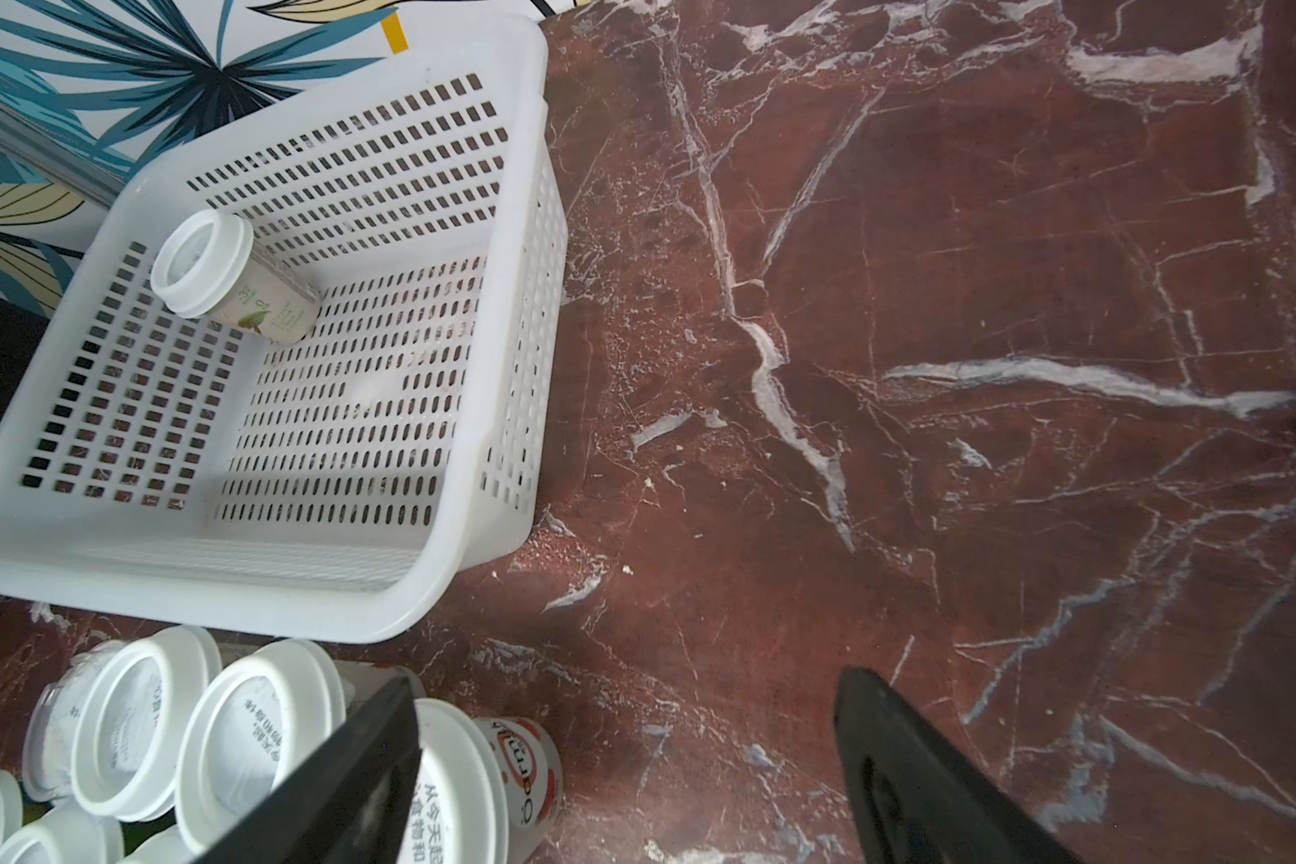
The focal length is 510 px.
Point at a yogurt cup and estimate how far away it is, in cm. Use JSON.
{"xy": [216, 276], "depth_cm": 32.3}
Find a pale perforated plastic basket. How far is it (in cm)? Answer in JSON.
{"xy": [216, 480], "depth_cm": 37.1}
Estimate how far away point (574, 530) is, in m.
0.26
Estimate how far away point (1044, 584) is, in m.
0.18
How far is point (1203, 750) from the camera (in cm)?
15.7
